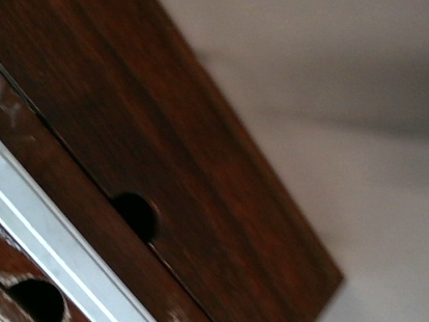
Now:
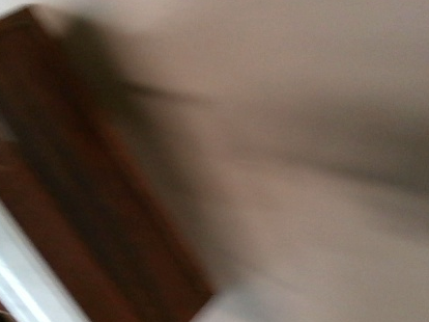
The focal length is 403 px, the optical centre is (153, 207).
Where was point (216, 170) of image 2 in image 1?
[399, 103]
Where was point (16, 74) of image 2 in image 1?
[84, 0]
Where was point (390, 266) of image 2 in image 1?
out of view
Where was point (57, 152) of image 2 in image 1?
[144, 106]
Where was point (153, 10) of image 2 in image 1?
out of view
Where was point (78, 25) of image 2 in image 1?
out of view
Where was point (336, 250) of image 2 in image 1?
out of view
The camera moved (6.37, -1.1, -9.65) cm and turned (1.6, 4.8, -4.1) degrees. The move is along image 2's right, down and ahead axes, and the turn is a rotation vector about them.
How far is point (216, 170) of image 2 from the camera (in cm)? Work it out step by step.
In image 1: (399, 103)
Lens distortion: small
With the camera's turn undone = (399, 103) rotated by (-1.6, -4.8, 4.1) degrees = (359, 135)
Parallax in x = 359 - 216 = 143 px
Pixels from centre = 359 - 153 = 206 px
Depth = (focal length · move right - pixels from centre · move ahead) / parallax = (403 · 6.37 - 206 · (-9.65)) / 143 = (2567.11 - (-1987.9)) / 143 = 4555.01 / 143 = 31.9 cm
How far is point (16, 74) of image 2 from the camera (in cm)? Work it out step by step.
In image 1: (84, 0)
Lens distortion: small
With the camera's turn undone = (84, 0) rotated by (-1.6, -4.8, 4.1) degrees = (65, 5)
Parallax in y = 5 - 74 = -69 px
Pixels from centre = 5 - 207 = -202 px
Depth = (focal length · move down - pixels from centre · move ahead) / parallax = (403 · (-1.1) - (-202) · (-9.65)) / (-69) = (-443.3 - 1949.3) / (-69) = -2392.6 / (-69) = 34.7 cm
